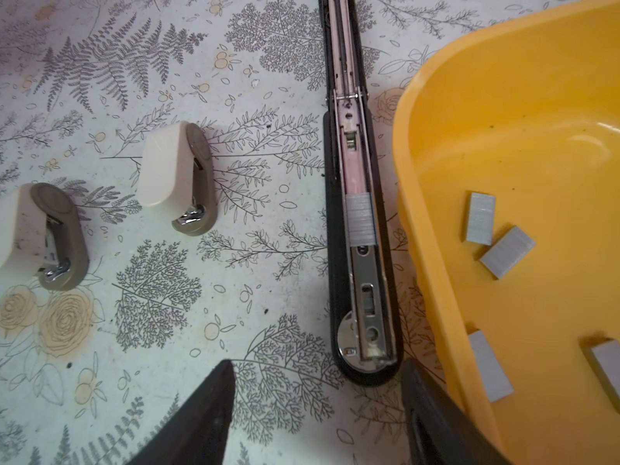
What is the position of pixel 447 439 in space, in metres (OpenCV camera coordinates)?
(0.033, 0.047, 0.063)

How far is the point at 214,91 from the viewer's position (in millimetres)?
201

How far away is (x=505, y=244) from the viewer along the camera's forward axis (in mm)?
131

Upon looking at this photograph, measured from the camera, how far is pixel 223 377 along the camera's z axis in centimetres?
8.6

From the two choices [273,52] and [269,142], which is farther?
[273,52]

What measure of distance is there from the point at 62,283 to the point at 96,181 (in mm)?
70

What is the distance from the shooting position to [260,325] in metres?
0.150

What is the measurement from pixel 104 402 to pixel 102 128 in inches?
7.19

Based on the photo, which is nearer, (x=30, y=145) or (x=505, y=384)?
(x=505, y=384)

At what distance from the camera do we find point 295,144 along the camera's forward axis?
0.177m

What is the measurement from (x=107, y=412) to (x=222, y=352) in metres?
0.071

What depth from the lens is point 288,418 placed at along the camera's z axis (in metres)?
0.136

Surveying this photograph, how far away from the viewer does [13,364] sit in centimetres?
16.9

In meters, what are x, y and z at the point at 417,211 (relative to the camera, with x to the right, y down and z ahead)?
(0.038, -0.007, 0.090)

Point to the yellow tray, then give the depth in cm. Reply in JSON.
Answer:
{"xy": [453, 101], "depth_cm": 12.4}

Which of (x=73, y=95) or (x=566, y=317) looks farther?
(x=73, y=95)

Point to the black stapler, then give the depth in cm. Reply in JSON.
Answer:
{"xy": [371, 277], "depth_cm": 12.0}

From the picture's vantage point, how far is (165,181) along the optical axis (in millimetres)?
139

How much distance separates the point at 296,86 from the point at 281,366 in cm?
17.4
